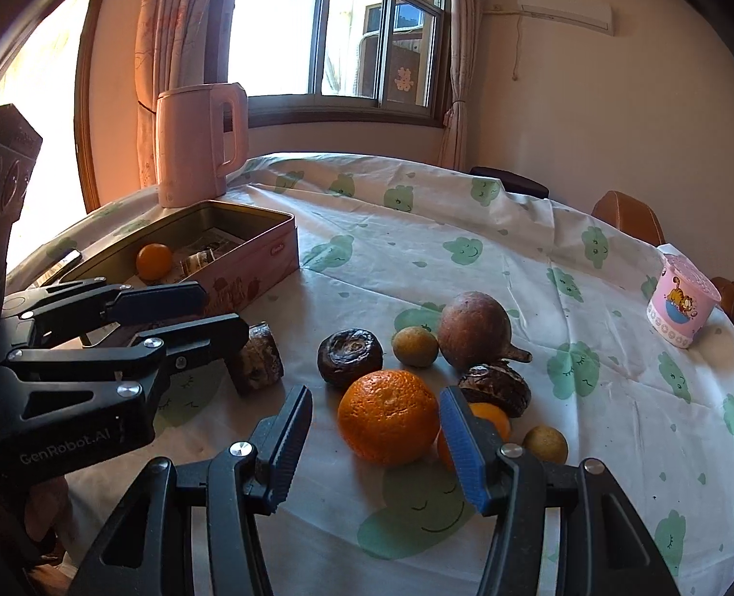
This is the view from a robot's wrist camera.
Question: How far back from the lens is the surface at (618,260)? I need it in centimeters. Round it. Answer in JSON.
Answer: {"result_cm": 29}

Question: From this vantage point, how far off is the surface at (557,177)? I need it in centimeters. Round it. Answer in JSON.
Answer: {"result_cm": 183}

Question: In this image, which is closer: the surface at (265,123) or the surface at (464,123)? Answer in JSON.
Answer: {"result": "surface at (265,123)"}

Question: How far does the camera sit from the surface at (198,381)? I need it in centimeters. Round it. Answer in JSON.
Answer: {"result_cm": 15}

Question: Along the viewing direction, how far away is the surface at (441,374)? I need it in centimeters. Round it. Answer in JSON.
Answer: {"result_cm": 17}

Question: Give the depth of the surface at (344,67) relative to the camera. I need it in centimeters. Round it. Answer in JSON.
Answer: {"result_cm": 131}

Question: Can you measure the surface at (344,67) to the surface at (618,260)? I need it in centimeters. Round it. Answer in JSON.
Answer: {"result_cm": 170}

